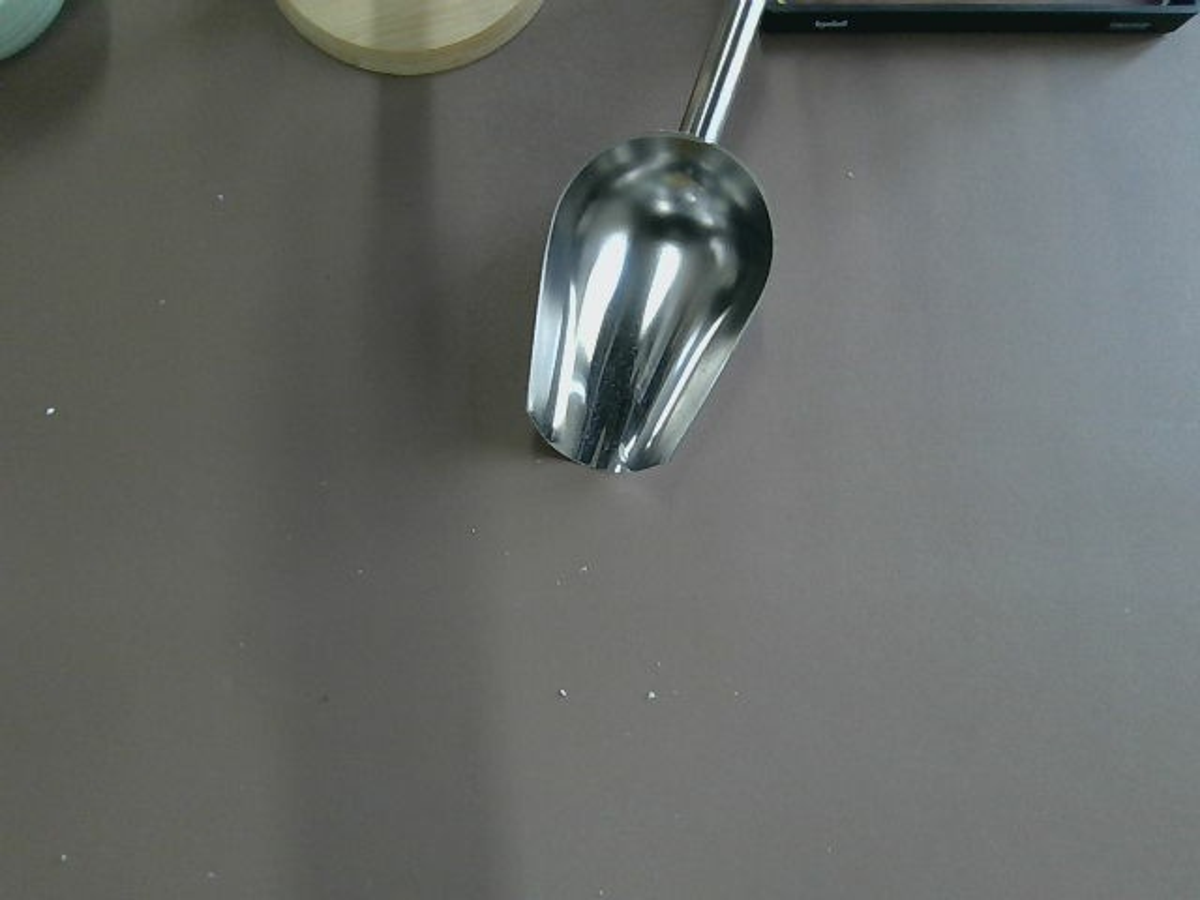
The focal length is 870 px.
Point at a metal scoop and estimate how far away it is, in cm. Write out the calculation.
Position in the image: (657, 263)
Endpoints: (558, 210), (771, 252)
Size in the image = sqrt((771 - 558)^2 + (252 - 210)^2) = 217 px
True size ≈ 9.3 cm
Distance = focal length * true size / size in the image = 870 * 9.3 / 217 = 37.3 cm
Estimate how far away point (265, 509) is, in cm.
39.6
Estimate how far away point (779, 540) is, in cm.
39.8
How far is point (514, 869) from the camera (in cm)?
38.0
